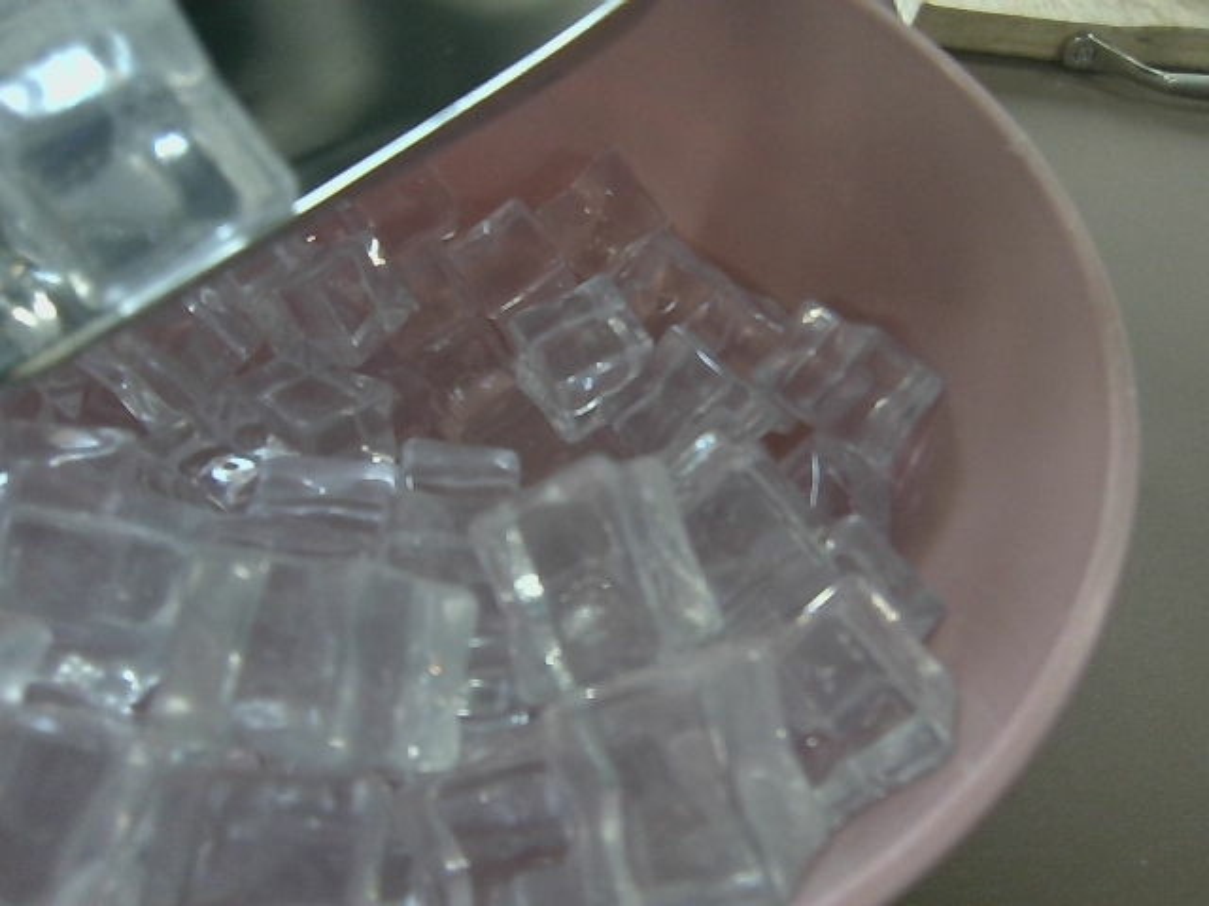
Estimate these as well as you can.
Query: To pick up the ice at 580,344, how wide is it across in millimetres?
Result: 30
